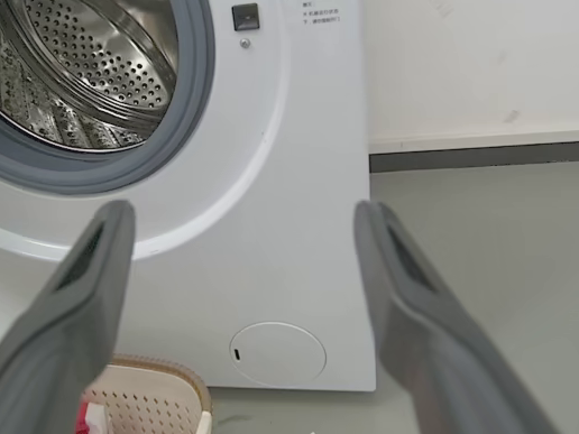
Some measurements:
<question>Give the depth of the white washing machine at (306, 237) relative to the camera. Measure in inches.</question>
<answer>22.5 inches</answer>
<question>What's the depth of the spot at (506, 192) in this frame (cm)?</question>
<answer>109.2 centimeters</answer>
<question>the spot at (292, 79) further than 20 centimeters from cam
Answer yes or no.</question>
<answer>yes</answer>
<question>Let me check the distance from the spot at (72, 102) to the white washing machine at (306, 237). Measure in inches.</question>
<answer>17.8 inches</answer>
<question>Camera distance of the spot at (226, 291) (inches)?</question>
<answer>24.5 inches</answer>
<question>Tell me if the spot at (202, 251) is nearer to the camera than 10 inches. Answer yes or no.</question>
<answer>no</answer>
